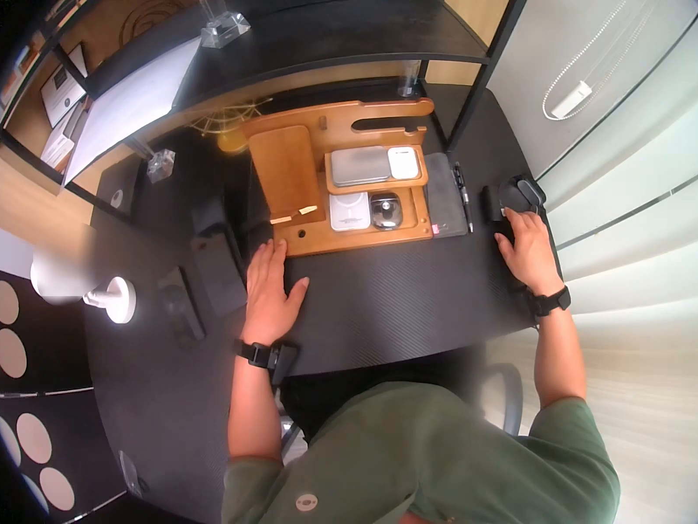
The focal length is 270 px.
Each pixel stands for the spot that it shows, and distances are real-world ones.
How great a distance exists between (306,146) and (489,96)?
0.522 m

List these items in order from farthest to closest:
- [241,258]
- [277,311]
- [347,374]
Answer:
[347,374], [241,258], [277,311]

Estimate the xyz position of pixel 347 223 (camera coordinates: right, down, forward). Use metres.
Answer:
(-0.002, -0.065, 0.447)

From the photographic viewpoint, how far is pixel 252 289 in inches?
16.65

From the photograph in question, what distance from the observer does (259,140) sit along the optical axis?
1.107ft

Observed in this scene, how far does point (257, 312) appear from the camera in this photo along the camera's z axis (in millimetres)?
382

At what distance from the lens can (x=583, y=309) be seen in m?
0.337

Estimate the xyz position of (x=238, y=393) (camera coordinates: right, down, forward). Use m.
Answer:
(-0.173, 0.198, 0.352)

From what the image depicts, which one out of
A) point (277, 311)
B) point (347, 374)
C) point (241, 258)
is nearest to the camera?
point (277, 311)

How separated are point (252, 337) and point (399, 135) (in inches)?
15.44

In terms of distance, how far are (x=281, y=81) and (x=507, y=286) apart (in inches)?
26.72

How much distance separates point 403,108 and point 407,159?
0.087 m

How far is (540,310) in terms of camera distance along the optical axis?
33.6 centimetres

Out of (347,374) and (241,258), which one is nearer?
(241,258)

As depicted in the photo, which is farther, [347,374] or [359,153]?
[347,374]

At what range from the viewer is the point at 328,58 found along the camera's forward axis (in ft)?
0.863

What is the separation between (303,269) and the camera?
480 mm

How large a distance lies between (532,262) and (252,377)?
462mm

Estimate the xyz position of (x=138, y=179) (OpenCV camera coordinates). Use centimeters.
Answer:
(-57.0, -21.6, 53.1)

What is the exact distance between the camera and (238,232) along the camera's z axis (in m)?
0.474

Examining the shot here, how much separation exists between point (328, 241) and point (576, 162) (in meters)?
0.505

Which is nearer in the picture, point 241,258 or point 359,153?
point 359,153

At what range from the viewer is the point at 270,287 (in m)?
0.403
